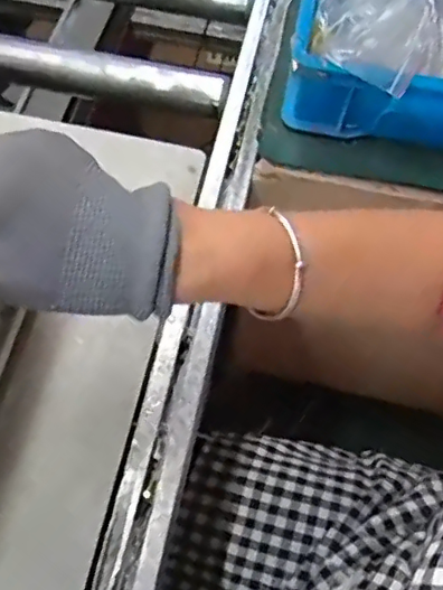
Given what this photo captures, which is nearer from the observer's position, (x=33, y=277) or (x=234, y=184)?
(x=33, y=277)

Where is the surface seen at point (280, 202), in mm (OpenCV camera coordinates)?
(53, -86, 571)

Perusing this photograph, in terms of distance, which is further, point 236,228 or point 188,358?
point 188,358

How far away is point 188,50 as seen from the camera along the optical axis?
1057mm

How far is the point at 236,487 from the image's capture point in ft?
1.912

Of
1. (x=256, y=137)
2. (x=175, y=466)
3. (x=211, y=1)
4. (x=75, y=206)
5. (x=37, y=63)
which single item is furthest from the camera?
(x=211, y=1)

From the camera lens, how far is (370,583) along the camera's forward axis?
17.96 inches

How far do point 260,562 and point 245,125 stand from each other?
0.390m

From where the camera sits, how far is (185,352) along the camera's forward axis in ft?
1.646

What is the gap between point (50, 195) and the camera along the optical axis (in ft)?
0.857

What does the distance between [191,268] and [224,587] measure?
1.252 ft

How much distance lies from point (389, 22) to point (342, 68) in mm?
82

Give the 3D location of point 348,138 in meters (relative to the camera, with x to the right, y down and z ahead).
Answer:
(0.114, -0.142, 0.559)

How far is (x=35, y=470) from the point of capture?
1.470 feet

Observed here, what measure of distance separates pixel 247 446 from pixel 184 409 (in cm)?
16.3

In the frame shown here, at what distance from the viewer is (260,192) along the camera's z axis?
569 millimetres

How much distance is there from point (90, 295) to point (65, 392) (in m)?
0.205

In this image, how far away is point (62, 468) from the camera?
453 mm

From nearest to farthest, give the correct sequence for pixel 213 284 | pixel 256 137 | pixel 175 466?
1. pixel 213 284
2. pixel 175 466
3. pixel 256 137

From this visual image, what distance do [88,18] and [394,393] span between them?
2.413 feet

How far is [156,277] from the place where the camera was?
0.940ft

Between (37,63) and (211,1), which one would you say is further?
(211,1)

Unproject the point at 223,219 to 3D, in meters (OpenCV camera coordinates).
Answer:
(0.001, -0.040, 0.329)
